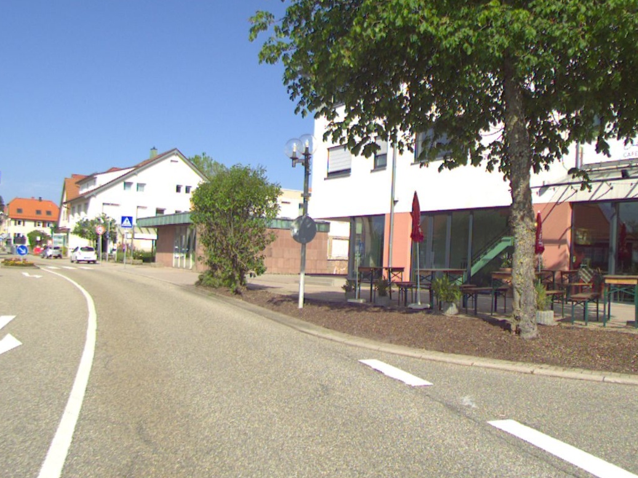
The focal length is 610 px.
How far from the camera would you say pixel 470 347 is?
28.2ft

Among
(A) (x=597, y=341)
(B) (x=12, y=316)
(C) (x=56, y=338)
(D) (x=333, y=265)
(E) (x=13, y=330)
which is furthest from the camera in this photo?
(D) (x=333, y=265)

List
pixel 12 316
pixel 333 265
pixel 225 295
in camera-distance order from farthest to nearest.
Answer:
1. pixel 333 265
2. pixel 225 295
3. pixel 12 316

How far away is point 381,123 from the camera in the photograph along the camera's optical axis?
436 inches

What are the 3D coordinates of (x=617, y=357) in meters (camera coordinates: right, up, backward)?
(3.72, -1.43, -7.67)

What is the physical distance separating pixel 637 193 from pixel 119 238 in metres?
60.5

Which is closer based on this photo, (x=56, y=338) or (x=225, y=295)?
(x=56, y=338)

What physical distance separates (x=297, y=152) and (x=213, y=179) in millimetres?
5699

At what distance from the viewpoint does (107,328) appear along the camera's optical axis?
33.6 feet

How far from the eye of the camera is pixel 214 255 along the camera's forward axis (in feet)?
65.6

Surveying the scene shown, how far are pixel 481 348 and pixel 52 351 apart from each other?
18.9 ft

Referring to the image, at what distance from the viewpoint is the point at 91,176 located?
222ft

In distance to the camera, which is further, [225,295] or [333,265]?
[333,265]

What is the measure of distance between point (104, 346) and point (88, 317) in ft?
11.4

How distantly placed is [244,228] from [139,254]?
2003 inches

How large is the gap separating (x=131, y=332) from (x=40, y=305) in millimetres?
5073

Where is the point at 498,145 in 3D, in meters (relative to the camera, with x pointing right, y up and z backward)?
(3.20, 1.62, -11.03)

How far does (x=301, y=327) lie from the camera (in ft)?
35.8

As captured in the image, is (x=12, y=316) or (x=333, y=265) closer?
(x=12, y=316)

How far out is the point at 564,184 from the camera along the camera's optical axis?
52.7 feet

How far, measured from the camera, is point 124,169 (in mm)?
68971

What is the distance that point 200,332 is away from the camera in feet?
32.9

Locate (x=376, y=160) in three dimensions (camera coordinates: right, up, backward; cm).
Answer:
(217, 287, -2322)
